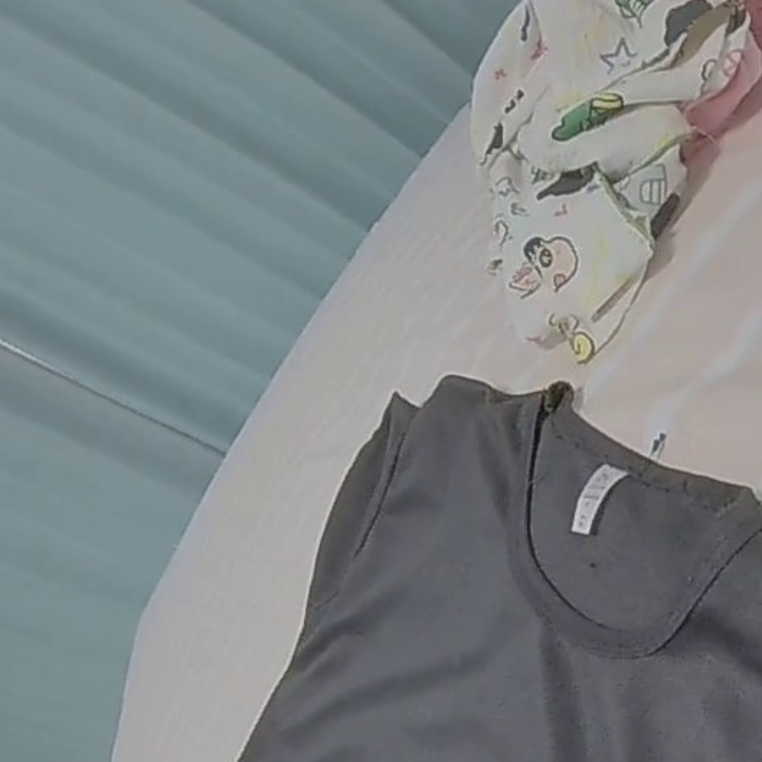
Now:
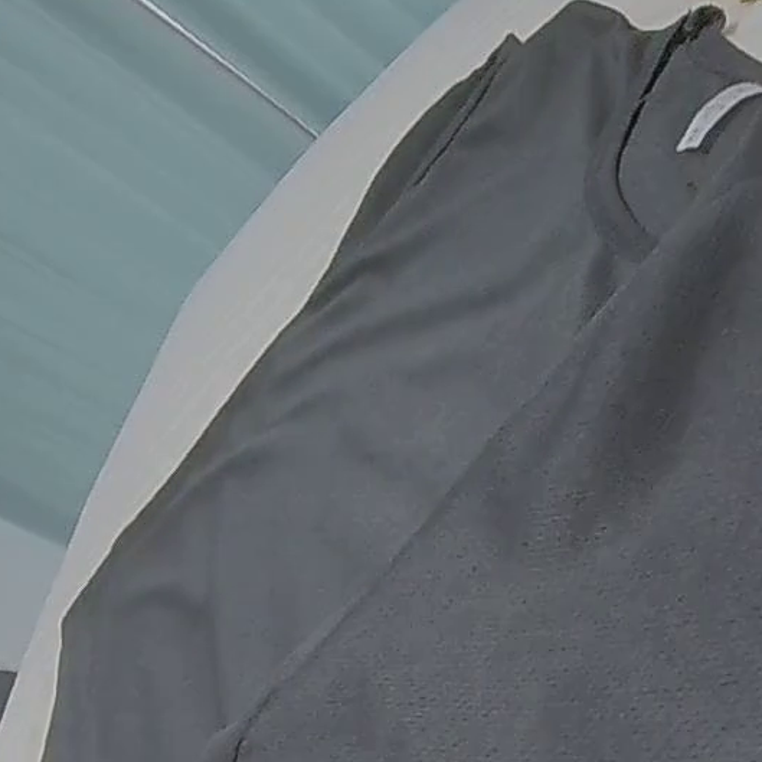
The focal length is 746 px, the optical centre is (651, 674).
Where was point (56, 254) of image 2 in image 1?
[3, 605]
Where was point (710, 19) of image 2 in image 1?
[562, 395]
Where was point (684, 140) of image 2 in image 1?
[576, 523]
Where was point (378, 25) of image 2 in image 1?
[250, 338]
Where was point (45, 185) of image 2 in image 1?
out of view
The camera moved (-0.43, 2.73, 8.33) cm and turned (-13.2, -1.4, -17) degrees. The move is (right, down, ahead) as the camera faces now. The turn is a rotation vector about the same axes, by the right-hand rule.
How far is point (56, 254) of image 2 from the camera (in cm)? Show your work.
In image 1: (3, 605)
Lens distortion: too large to triangulate
Estimated depth ≈ 138.8 cm
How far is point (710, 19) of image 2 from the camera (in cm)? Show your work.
In image 1: (562, 395)
Lens distortion: too large to triangulate
Estimated depth ≈ 22.1 cm
